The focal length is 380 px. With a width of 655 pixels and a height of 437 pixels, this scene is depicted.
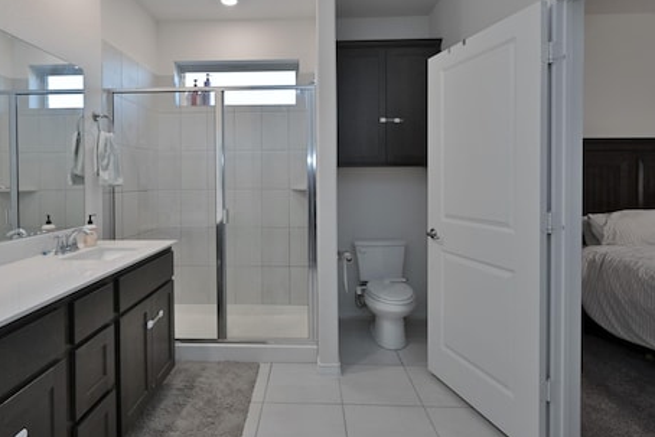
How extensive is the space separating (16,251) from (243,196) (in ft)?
4.81

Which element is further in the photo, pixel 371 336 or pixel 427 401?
pixel 371 336

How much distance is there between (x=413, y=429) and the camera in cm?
204

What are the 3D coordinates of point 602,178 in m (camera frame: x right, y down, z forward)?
(2.22, -0.35, 3.30)

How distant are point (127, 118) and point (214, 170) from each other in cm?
72

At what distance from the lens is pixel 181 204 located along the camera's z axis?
9.36ft

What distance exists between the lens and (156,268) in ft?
6.60

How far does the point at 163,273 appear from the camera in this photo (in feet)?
6.94

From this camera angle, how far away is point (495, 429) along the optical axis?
208 centimetres

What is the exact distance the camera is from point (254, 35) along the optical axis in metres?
3.19

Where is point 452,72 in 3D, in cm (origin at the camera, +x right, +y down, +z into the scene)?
(71, -85, 221)

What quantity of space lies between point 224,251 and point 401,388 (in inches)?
58.3

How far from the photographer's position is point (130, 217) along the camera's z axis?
8.83 feet

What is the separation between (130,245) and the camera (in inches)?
84.6

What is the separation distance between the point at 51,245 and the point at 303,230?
159 centimetres

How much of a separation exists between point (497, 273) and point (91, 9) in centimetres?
279

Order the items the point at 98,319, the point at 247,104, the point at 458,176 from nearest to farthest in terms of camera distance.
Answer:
the point at 98,319
the point at 458,176
the point at 247,104

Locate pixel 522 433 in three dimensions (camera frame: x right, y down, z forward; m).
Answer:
(0.87, 0.96, 1.90)

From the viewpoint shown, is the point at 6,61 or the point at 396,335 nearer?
the point at 6,61

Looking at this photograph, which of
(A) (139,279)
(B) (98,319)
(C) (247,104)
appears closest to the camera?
(B) (98,319)

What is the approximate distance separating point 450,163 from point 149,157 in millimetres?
2161

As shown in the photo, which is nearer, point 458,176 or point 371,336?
point 458,176

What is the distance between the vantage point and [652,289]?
246 centimetres
